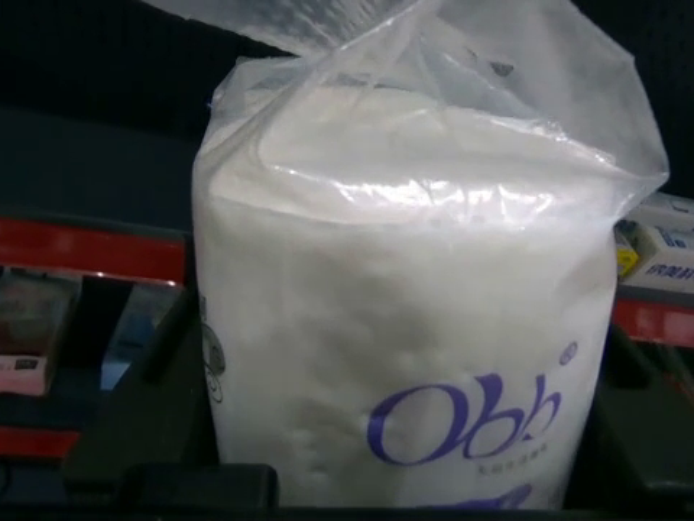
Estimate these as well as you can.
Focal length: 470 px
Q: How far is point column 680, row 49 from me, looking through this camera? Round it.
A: 51 cm.
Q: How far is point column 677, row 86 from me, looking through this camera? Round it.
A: 54 cm.
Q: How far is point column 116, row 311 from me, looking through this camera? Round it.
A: 73 cm.
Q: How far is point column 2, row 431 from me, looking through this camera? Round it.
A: 62 cm.
